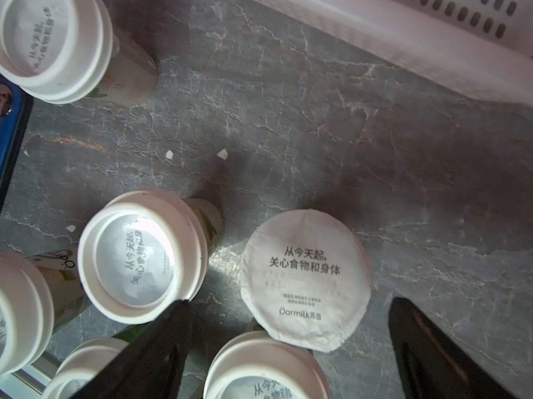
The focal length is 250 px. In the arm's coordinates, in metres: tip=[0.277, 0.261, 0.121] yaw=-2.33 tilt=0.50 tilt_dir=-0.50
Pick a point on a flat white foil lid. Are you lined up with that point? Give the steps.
Flat white foil lid: at (305, 278)
Going straight down, the gripper lands at: (299, 270)
Offset right in the image: about 0.004 m
Offset up in the image: about -0.004 m
Image right, in the arm's axes = (cos(yaw), sin(yaw)) = (cos(-2.33), sin(-2.33)) = (-0.688, -0.725)
Image up, in the arm's axes = (-sin(yaw), cos(yaw)) = (0.725, -0.688)
Move = offset right * image right + offset up * image up = 0.004 * (-0.688, -0.725) + (-0.004) * (0.725, -0.688) = (-0.006, 0.000) m
New position = tip + move = (0.277, 0.261) + (-0.006, 0.000) = (0.271, 0.261) m
Distance to move = sqrt((-0.006)^2 + 0.000^2) = 0.006 m
Lined up (within 0.02 m)? 0.006 < 0.02, so yes
